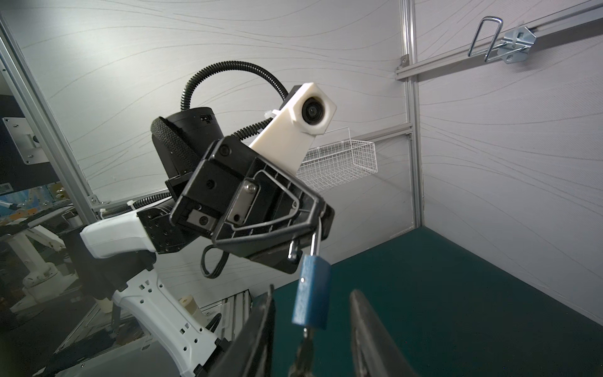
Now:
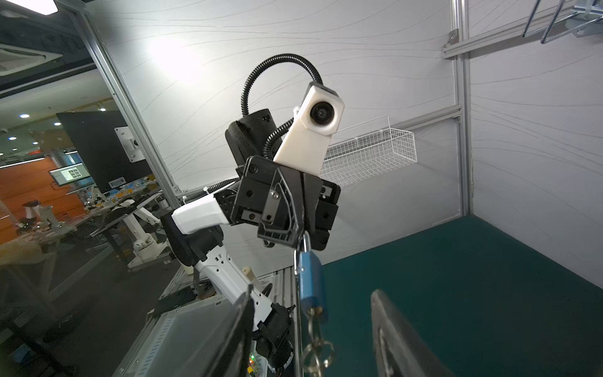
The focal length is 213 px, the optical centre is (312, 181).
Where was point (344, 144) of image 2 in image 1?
[306, 154]
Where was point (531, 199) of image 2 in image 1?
[474, 209]
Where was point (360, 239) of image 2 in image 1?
[321, 256]
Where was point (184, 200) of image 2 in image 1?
[102, 214]
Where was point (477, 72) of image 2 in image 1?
[425, 94]
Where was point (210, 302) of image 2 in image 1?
[134, 348]
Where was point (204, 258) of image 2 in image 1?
[123, 287]
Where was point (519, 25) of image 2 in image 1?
[462, 52]
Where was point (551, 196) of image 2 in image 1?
[491, 206]
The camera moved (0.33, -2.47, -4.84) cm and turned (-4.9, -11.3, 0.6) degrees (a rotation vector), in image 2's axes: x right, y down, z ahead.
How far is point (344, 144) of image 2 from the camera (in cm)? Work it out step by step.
Match in image 1: (306, 154)
Lens distortion: small
With the camera's turn undone = (306, 154) rotated by (4.9, 11.3, -0.6) degrees = (348, 135)
Shift in y = 135 - 144 = -9 px, too small to triangulate
Estimated depth ≈ 72.3 cm
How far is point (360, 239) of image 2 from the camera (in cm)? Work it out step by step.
Match in image 1: (321, 256)
Lens distortion: small
With the camera's turn undone = (321, 256) rotated by (4.9, 11.3, -0.6) degrees = (364, 238)
Shift in x = 364 - 360 = 4 px, too small to triangulate
Estimated depth ≈ 85.1 cm
